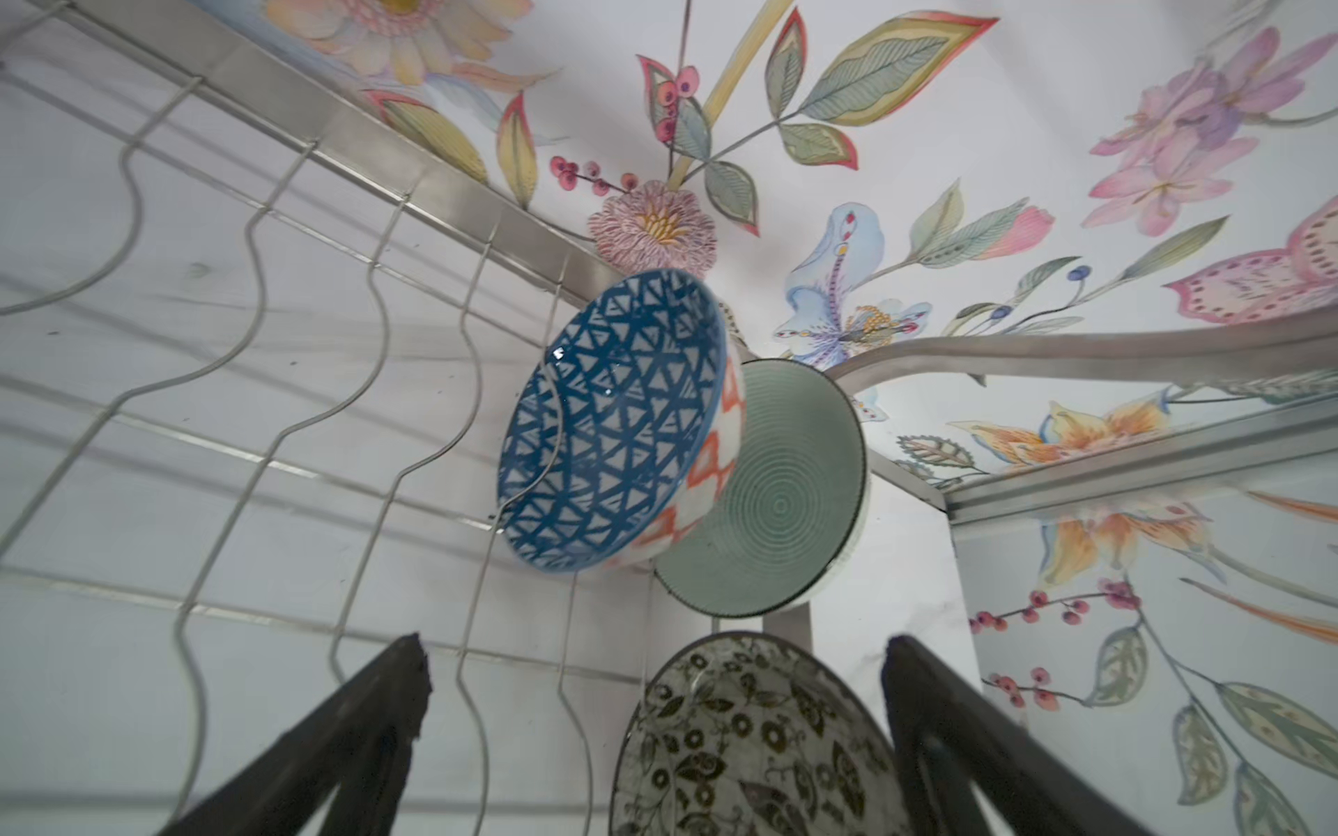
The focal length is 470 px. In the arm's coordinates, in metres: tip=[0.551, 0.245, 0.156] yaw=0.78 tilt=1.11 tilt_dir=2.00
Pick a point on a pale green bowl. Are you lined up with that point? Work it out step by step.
Pale green bowl: at (786, 499)
Going straight down, the gripper lands at: (460, 676)
Offset right in the picture ≈ 0.101 m
Offset up in the picture ≈ 0.062 m
Picture right, in the arm's axes = (cos(yaw), sin(yaw)) = (cos(0.78), sin(0.78)) = (0.711, 0.703)
Picture up, in the arm's axes = (-sin(yaw), cos(yaw)) = (-0.703, 0.711)
Move = offset right * picture right + offset up * picture up = 0.101 * (0.711, 0.703) + 0.062 * (-0.703, 0.711) = (0.028, 0.115) m
New position = tip + move = (0.551, 0.245) + (0.028, 0.115) = (0.579, 0.360) m
Length of the move = sqrt(0.028^2 + 0.115^2) = 0.118 m
Lined up (within 0.02 m)? 0.118 >= 0.02, so no
